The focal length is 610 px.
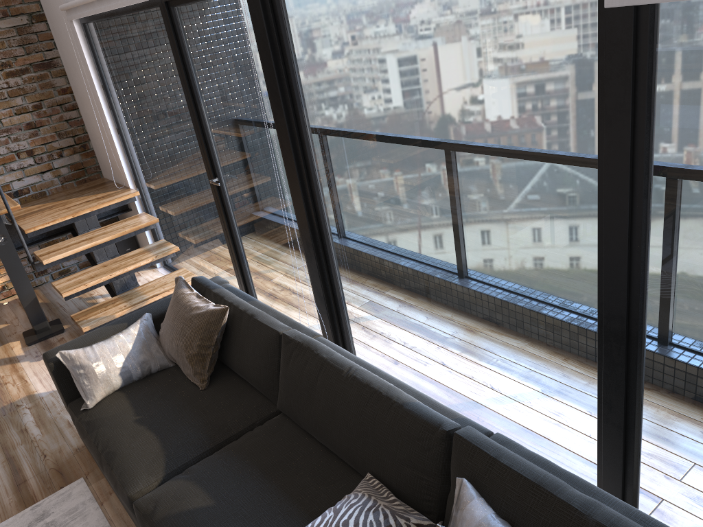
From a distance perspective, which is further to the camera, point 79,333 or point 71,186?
point 71,186

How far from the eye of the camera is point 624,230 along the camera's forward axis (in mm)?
1650

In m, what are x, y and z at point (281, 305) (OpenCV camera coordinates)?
(-0.43, 0.20, 3.76)

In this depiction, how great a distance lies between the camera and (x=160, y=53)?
11.9 feet

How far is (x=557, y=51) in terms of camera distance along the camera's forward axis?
1634mm

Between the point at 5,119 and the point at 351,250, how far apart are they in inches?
146

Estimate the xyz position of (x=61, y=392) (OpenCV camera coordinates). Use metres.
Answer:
(-1.41, 0.58, 2.95)

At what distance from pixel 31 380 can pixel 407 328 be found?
8.70 ft

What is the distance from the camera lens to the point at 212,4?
2964 mm

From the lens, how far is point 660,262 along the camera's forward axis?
1.64m

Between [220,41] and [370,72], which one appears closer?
[370,72]

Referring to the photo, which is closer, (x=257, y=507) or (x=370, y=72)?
(x=257, y=507)

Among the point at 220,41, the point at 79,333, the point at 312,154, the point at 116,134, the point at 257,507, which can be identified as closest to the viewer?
the point at 257,507

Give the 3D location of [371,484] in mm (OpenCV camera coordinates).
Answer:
(65, 706, 2028)

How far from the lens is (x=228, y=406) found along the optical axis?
8.83 feet

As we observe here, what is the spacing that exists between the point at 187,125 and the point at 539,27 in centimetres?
260

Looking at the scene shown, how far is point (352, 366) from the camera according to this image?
2.24 metres

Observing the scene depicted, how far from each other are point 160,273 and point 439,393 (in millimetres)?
3237

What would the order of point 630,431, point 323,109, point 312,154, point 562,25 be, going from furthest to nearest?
1. point 312,154
2. point 323,109
3. point 630,431
4. point 562,25

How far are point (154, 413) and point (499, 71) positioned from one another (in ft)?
6.62

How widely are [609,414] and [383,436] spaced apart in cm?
73

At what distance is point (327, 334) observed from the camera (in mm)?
3292

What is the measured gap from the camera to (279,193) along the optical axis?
319 centimetres
